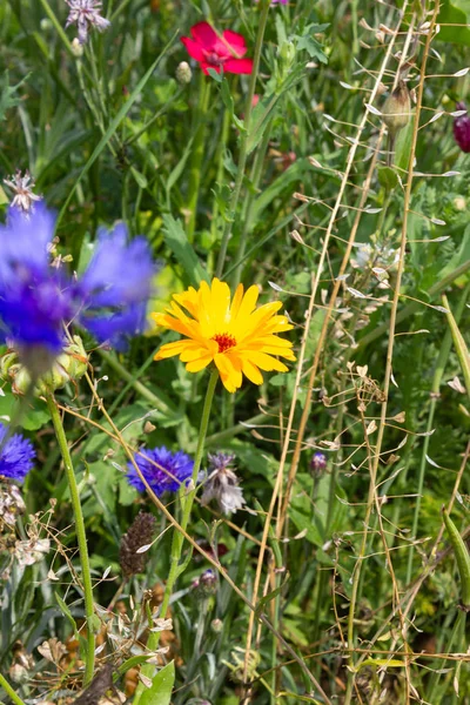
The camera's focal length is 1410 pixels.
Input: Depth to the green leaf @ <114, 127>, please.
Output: ~63.0 centimeters.
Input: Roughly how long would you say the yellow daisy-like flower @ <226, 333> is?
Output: ~5.6 centimeters.
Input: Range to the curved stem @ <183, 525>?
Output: ~52.1 centimeters.
